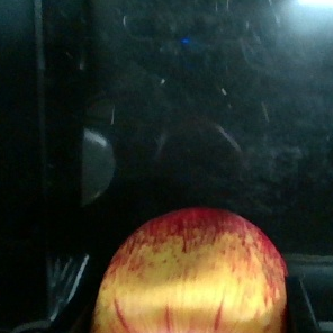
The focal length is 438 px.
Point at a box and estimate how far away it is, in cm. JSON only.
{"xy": [330, 131], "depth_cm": 21.1}
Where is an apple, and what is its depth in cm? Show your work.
Location: (187, 310)
Opposite edges: (95, 310), (286, 310)
Size in pixels = 286 - 95 = 191 px
Physical size ~ 5.5 cm
Distance = focal length * physical size / size in pixels = 438 * 5.5 / 191 = 12.6 cm
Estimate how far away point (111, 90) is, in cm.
20.0
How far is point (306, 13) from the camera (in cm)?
19.5
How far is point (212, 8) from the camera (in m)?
0.193
